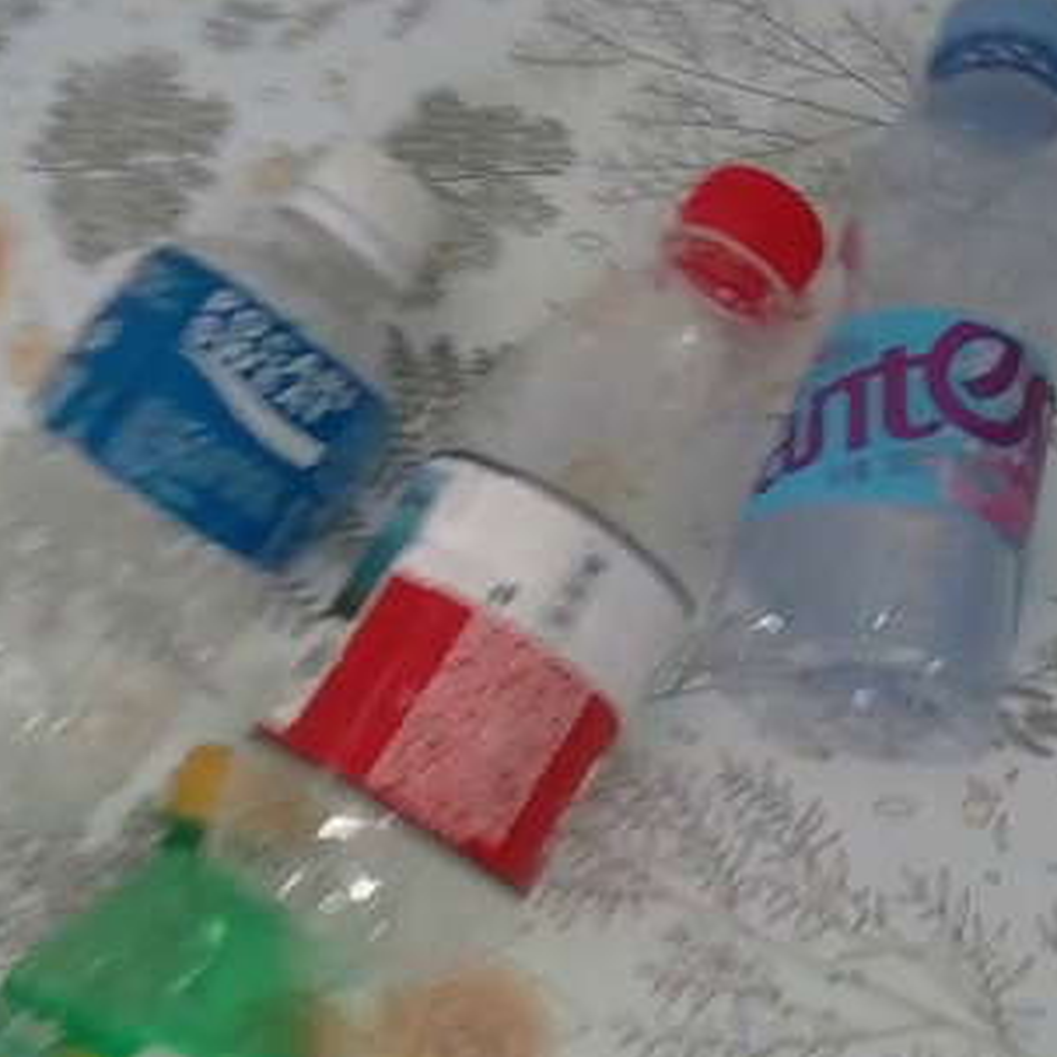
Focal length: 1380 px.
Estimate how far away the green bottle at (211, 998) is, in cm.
28.0
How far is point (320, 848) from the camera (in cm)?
24.5
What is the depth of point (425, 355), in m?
0.332
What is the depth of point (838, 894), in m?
0.286
